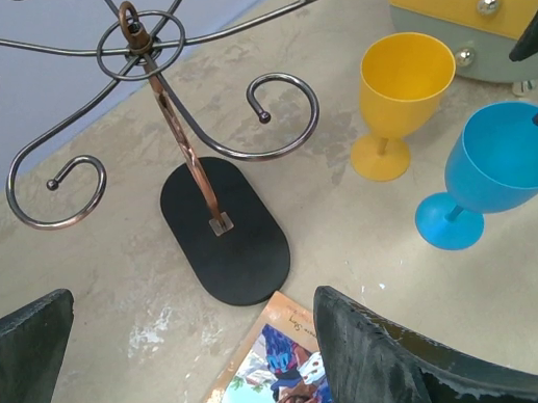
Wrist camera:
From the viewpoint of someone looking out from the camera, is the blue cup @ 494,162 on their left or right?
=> Right.
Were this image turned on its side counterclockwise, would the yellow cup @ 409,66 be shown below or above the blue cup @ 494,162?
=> Below.
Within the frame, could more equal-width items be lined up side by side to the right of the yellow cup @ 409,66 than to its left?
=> No.
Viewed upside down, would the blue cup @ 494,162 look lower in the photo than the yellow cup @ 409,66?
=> No.
